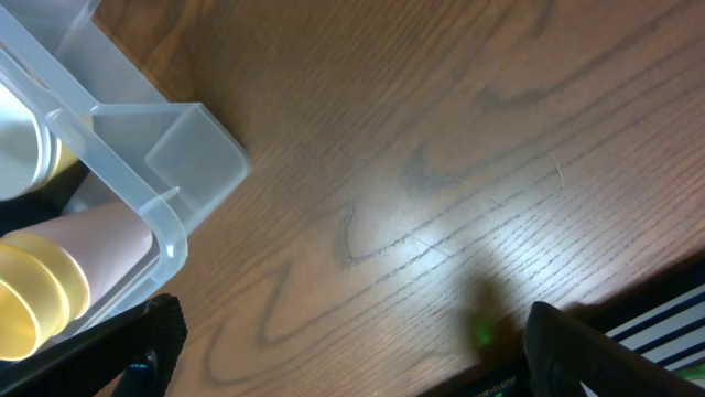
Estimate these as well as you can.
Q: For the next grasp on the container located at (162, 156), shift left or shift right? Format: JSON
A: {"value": "left"}
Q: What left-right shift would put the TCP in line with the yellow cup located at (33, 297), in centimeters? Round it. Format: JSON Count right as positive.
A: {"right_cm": -19}
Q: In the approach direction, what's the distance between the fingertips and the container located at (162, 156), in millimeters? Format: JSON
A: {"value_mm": 217}
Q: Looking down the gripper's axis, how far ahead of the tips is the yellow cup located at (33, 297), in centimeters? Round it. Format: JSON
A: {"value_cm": 9}
